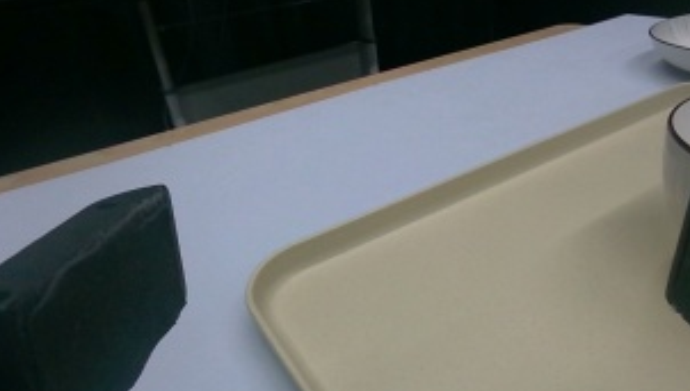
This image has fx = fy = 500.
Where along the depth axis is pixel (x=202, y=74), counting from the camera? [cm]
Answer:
It's 175.8 cm away.
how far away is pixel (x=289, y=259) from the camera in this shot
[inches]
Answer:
That's 9.3 in.
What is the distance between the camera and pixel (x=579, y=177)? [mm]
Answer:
283 mm, roughly.
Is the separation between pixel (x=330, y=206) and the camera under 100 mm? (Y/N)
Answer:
N
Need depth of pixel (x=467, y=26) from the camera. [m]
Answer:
Its depth is about 1.991 m.
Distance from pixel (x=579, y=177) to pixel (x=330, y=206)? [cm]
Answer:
I get 14.9 cm.
